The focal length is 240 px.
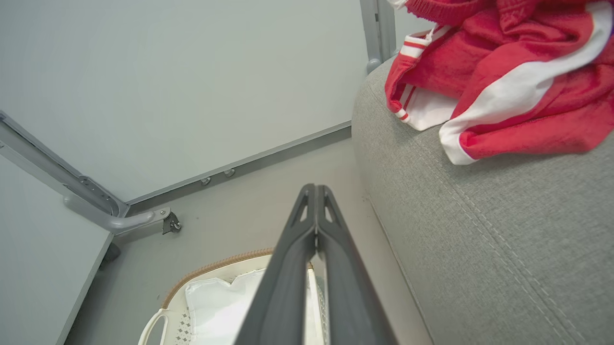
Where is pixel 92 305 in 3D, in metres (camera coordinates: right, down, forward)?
(-0.627, 0.394, 0.655)

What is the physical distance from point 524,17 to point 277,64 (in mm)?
511

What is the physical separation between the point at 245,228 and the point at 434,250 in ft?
1.790

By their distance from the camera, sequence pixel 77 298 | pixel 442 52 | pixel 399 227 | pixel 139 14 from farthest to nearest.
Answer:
pixel 77 298, pixel 139 14, pixel 399 227, pixel 442 52

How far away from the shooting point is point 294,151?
0.835 m

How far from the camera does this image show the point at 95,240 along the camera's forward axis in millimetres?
664

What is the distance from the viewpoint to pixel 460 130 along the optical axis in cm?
19.1

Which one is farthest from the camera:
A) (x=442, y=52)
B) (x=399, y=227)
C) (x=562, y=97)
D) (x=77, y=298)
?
(x=77, y=298)

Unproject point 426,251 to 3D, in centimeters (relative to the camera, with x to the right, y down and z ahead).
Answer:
(11.3, 7.6, 22.0)

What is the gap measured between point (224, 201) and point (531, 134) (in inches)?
29.87

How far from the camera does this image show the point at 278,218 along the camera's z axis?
0.651 meters

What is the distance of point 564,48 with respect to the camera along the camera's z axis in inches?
5.84

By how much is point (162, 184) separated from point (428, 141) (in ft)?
2.730

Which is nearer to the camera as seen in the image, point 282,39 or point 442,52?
point 442,52

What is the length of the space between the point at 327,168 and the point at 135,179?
630 millimetres

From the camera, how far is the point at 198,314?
1.449 feet

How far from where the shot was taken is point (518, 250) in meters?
0.149

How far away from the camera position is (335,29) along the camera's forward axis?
1.828ft

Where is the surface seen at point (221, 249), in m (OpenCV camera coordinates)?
(-0.232, 0.215, 0.642)

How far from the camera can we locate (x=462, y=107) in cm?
19.2

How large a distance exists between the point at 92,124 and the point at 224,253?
505 millimetres

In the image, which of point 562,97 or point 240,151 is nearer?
point 562,97

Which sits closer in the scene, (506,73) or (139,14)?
(506,73)
